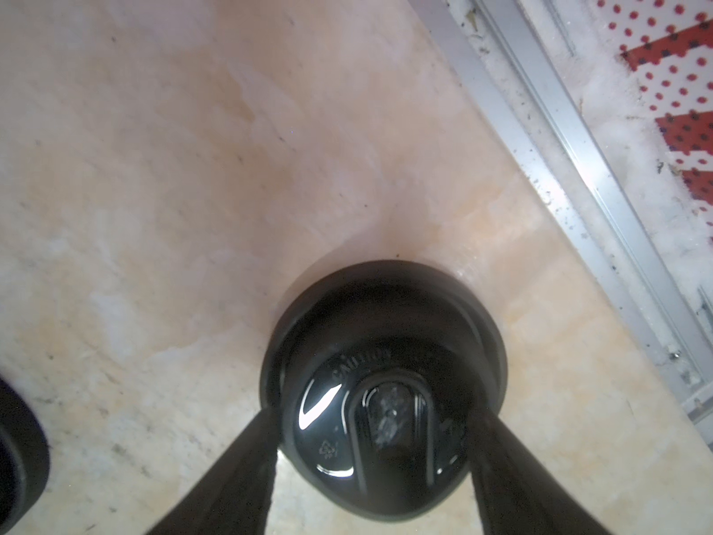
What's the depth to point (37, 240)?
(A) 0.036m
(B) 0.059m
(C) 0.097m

(C)

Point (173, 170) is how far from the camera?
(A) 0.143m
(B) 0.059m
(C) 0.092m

(C)

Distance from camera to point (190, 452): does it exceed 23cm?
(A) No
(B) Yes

(A)

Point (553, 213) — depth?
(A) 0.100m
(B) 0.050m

(A)

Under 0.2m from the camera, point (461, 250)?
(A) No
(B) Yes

(B)

